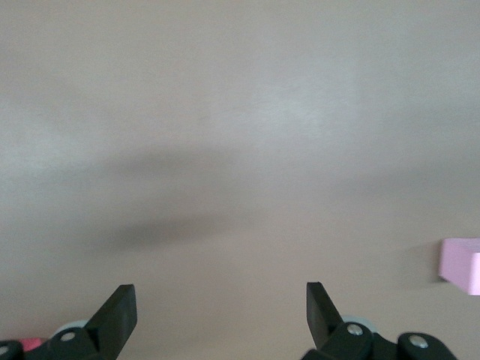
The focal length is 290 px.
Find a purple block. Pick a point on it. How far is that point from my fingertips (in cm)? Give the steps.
Where the fingertips would meet: pixel (222, 286), depth ≈ 16.4 cm
Purple block: pixel (460, 253), depth ≈ 41.5 cm
Ahead = object depth − fingertip depth = 41.5 − 16.4 = 25.1 cm
Right of the fingertips ≈ 32.7 cm
Down from the fingertips ≈ 4.4 cm
Total distance = √(ahead² + right² + down²) = √(25.1² + 32.7² + 4.4²) = 41.5 cm
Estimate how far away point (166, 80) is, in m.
0.39
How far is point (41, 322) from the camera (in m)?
0.43
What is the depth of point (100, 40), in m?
0.38
